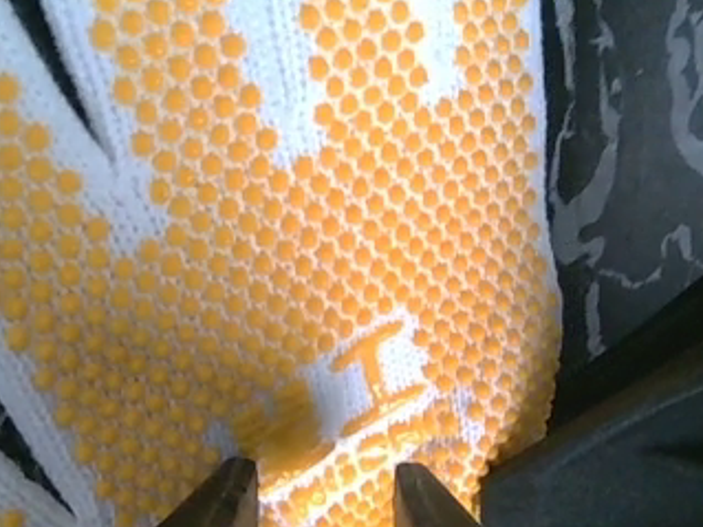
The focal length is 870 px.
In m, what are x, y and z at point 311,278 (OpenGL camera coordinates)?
(-0.007, -0.003, -0.142)

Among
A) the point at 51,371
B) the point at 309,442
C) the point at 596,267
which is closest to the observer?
the point at 51,371

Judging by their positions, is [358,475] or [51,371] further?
[358,475]

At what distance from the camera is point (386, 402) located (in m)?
0.156

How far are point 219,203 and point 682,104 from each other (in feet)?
0.379

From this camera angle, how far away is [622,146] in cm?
18.7

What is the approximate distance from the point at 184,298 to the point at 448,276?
5.0 cm

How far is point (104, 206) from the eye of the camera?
0.121m

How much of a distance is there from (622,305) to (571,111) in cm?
5.1

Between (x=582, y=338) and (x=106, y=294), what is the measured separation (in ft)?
0.375

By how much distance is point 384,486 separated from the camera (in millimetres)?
160

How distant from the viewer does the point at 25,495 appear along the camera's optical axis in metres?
0.122

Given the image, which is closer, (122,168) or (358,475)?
(122,168)

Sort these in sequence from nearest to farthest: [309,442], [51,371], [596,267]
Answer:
1. [51,371]
2. [309,442]
3. [596,267]

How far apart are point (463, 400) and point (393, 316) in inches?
0.95

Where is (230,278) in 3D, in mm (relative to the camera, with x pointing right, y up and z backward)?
(-19, -3, -134)

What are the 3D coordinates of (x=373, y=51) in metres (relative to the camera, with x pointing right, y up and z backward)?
(0.003, 0.032, -0.139)

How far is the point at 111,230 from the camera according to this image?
12.3cm

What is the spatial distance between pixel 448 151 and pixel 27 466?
0.279ft

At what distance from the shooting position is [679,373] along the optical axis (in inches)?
5.85

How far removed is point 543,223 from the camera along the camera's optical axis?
17.0 centimetres

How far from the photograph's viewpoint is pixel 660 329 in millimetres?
169

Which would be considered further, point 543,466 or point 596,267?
point 596,267
